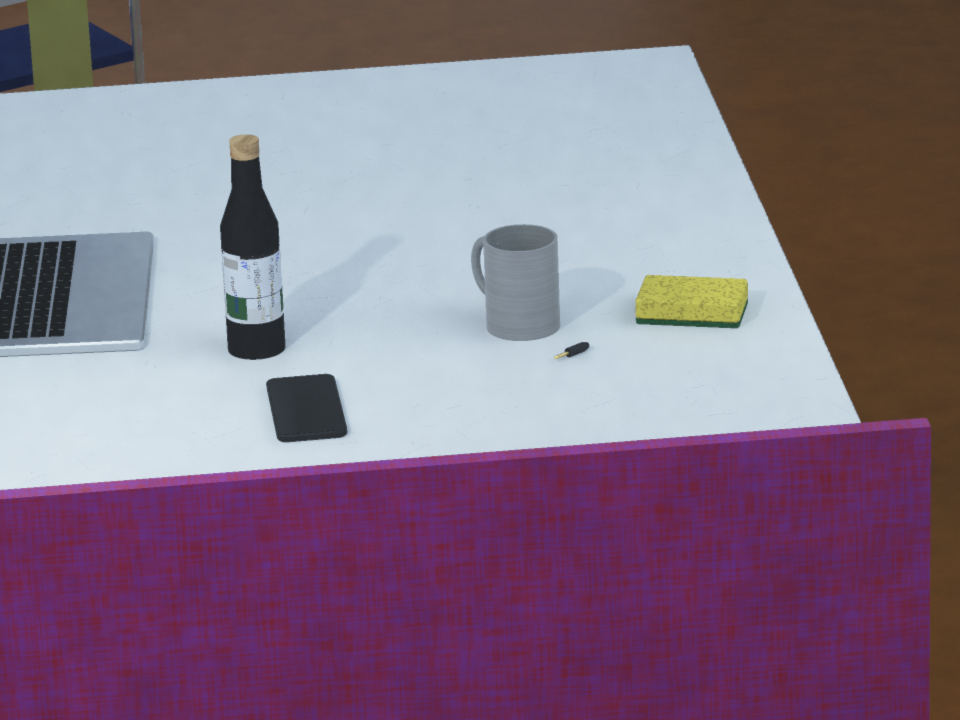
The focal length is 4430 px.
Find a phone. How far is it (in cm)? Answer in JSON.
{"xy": [306, 408], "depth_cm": 442.7}
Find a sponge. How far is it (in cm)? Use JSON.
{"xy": [691, 301], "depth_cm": 459.3}
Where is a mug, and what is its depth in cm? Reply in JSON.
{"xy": [519, 281], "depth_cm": 455.7}
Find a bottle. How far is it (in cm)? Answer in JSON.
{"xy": [251, 259], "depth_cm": 452.0}
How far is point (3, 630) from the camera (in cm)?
403.7
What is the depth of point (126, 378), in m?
4.53
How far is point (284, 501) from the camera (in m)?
4.02
